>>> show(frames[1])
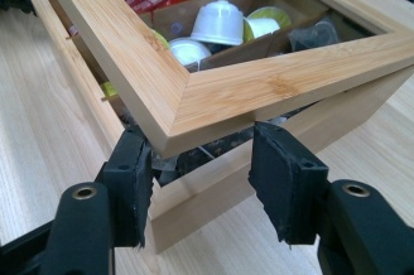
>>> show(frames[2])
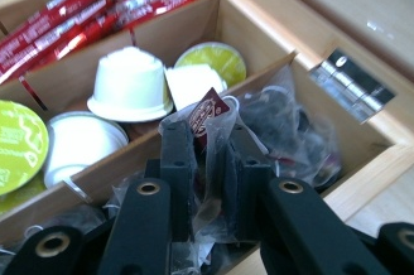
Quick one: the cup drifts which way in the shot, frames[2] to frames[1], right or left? right
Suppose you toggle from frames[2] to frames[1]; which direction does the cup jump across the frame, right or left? right
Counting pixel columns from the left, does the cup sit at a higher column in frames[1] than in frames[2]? yes
